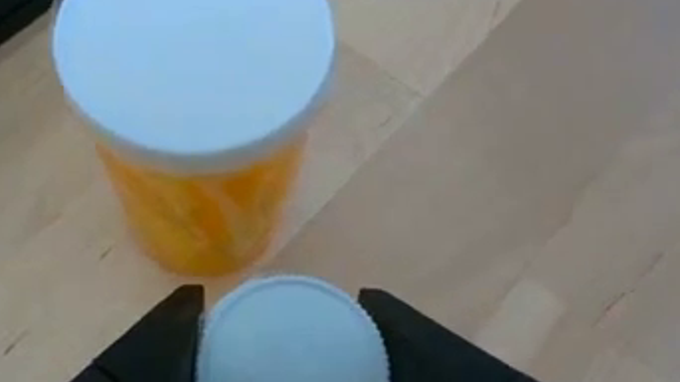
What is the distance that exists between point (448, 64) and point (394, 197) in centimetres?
4.7

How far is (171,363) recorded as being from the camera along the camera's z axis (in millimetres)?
74

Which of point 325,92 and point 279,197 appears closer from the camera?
point 325,92

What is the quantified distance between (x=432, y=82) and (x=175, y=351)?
0.429 feet

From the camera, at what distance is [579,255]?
0.172m

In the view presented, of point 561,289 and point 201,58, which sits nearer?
point 201,58

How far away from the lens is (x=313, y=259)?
0.159 metres

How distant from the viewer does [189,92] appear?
97mm

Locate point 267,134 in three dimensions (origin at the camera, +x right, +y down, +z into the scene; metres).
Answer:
(-0.011, -0.009, 0.097)

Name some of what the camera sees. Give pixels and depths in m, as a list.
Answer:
- small white-capped bottle (293, 375): 0.085 m
- larger orange bottle (193, 66): 0.099 m

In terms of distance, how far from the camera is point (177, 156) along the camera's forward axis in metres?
0.094

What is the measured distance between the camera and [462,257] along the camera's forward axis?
6.55 inches

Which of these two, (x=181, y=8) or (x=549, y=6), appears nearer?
(x=181, y=8)

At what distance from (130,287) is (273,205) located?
4.4 centimetres

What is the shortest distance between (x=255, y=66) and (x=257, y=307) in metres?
0.038

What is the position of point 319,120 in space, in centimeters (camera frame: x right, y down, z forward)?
(-0.6, -1.9, 17.7)

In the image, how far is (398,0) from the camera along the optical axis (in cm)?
20.1

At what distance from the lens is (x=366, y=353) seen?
88 millimetres
